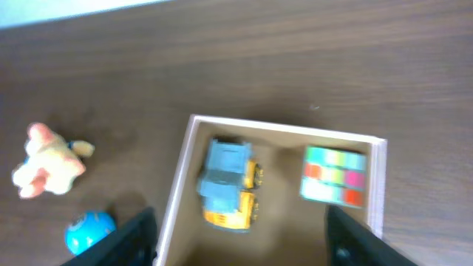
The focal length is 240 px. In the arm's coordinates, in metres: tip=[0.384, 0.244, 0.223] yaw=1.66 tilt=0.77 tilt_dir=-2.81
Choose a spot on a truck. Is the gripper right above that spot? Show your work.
Truck: at (230, 176)
Spot straight below the gripper: (275, 212)
Offset right in the image: about -0.042 m
Offset up in the image: about 0.039 m
Image right, in the arm's axes = (cos(yaw), sin(yaw)) = (cos(1.66), sin(1.66)) = (-0.089, 0.996)
Image up, in the arm's axes = (-sin(yaw), cos(yaw)) = (-0.996, -0.089)
Move = offset right * image right + offset up * image up = -0.042 * (-0.089, 0.996) + 0.039 * (-0.996, -0.089) = (-0.035, -0.045) m
New position = tip + move = (0.384, 0.244) + (-0.035, -0.045) = (0.349, 0.199) m
Distance to move = sqrt((-0.035)^2 + (-0.045)^2) = 0.057 m
Lined up (within 0.02 m)? 0.057 >= 0.02, so no
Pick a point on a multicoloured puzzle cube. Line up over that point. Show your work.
Multicoloured puzzle cube: at (334, 174)
Spot straight below the gripper: (275, 212)
Offset right in the image: about 0.069 m
Offset up in the image: about 0.041 m
Image right, in the arm's axes = (cos(yaw), sin(yaw)) = (cos(1.66), sin(1.66)) = (-0.089, 0.996)
Image up, in the arm's axes = (-sin(yaw), cos(yaw)) = (-0.996, -0.089)
Move = offset right * image right + offset up * image up = 0.069 * (-0.089, 0.996) + 0.041 * (-0.996, -0.089) = (-0.047, 0.065) m
New position = tip + move = (0.384, 0.244) + (-0.047, 0.065) = (0.337, 0.309) m
Distance to move = sqrt((-0.047)^2 + 0.065^2) = 0.080 m
Lined up to begin with (within 0.02 m)? 0.080 >= 0.02, so no
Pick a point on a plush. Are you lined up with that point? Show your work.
Plush: at (52, 167)
Spot straight below the gripper: (275, 212)
Offset right in the image: about -0.311 m
Offset up in the image: about 0.059 m
Image right, in the arm's axes = (cos(yaw), sin(yaw)) = (cos(1.66), sin(1.66)) = (-0.089, 0.996)
Image up, in the arm's axes = (-sin(yaw), cos(yaw)) = (-0.996, -0.089)
Move = offset right * image right + offset up * image up = -0.311 * (-0.089, 0.996) + 0.059 * (-0.996, -0.089) = (-0.031, -0.315) m
New position = tip + move = (0.384, 0.244) + (-0.031, -0.315) = (0.353, -0.071) m
Distance to move = sqrt((-0.031)^2 + (-0.315)^2) = 0.317 m
Lined up (within 0.02 m)? 0.317 >= 0.02, so no
